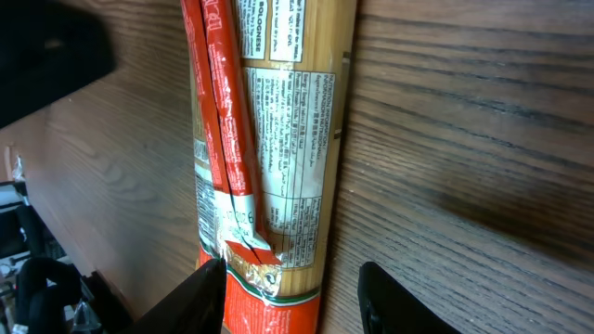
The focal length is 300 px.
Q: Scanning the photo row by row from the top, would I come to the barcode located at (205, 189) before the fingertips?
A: Yes
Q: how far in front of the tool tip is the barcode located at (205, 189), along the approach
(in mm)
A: 66 mm
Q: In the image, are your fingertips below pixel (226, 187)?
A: Yes
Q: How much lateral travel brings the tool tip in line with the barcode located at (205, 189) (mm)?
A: Left: 47 mm
